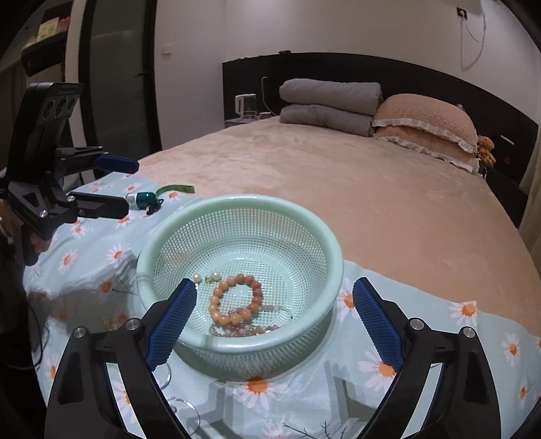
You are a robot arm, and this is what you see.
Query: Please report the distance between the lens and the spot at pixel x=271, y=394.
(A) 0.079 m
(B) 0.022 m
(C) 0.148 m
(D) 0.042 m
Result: C
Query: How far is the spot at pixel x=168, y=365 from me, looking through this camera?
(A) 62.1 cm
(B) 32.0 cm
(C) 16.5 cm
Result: C
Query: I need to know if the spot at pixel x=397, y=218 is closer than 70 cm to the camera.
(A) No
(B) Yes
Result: B
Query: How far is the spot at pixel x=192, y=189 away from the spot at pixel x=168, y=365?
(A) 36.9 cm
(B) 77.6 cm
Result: A
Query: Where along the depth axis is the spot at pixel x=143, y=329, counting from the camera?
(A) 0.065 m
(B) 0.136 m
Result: A
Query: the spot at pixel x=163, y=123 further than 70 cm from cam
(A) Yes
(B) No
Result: A
